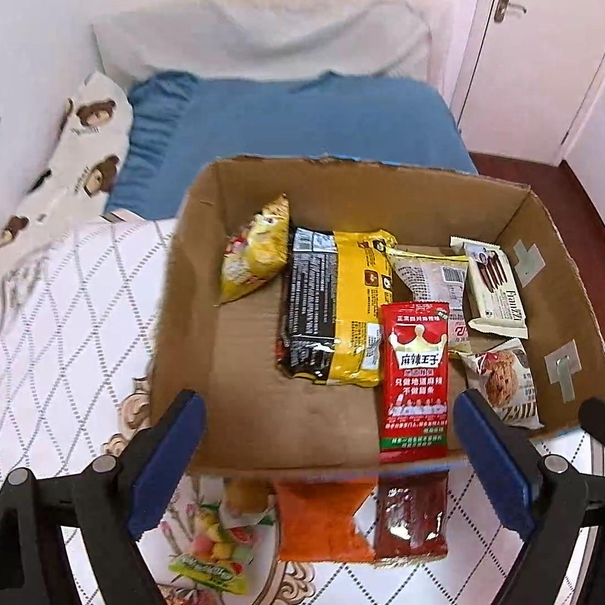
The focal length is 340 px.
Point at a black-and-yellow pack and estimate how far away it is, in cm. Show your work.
Location: (339, 278)
Opposite edges: (282, 299), (378, 309)
Size in the image = sqrt((378 - 282)^2 + (309 - 299)^2) = 97 px
Physical size: about 7.9 cm
Distance from the camera = focal length * physical size / size in the image = 340 * 7.9 / 97 = 27.7 cm
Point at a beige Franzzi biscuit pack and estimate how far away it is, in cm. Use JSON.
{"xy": [497, 303], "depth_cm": 28.9}
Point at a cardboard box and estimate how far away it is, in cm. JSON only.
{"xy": [274, 424], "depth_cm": 25.1}
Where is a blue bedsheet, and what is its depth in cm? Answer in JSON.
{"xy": [190, 122], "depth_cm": 97.9}
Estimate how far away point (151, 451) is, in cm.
7.4
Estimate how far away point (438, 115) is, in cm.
105.1
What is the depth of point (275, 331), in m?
0.287
